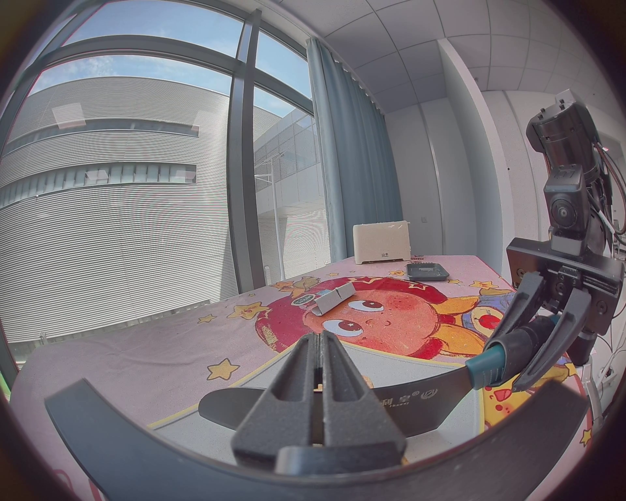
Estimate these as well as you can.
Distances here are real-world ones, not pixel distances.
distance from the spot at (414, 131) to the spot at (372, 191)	1.91 m.
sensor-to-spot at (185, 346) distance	0.18 m.
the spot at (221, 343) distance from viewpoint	0.20 m.
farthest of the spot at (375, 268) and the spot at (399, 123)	The spot at (399, 123).
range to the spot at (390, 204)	2.22 m.
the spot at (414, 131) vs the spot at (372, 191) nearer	The spot at (372, 191).
